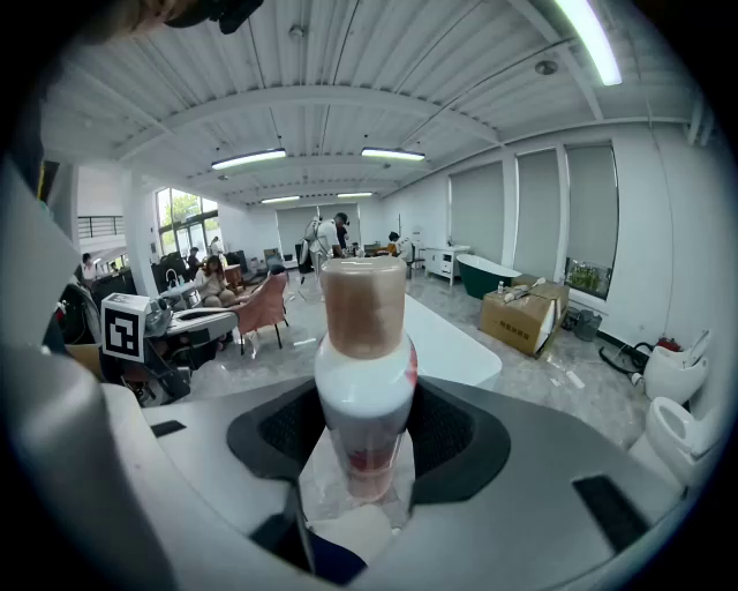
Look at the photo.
[request] Along the viewing direction, how far away is the bathtub at 481,281? Write numbers in words.
[reply] two hundred seventy-one centimetres
[request] How far apart, point to point, are the surface at 460,200 and the bathtub at 481,281? Write numbers in words.
[reply] two hundred thirteen centimetres
[request] Which has more distance from the camera: the surface at 221,281 or the surface at 435,197?
[reply] the surface at 435,197
[request] Would you say the surface at 460,200 lies more than 180 centimetres from where the camera is? Write 1 for yes and 0 for no.
[reply] 1
[request] How far apart, point to point, are the surface at 390,216 and the surface at 221,281? Write numbers in words.
[reply] five hundred sixty centimetres
[request] Is the surface at 276,244 further away from the camera than the surface at 432,272? Write 1 for yes and 0 for no.
[reply] 1
[request] Quick check: how far is the surface at 435,197 from the surface at 468,281? Write numbers in words.
[reply] two hundred sixty-four centimetres
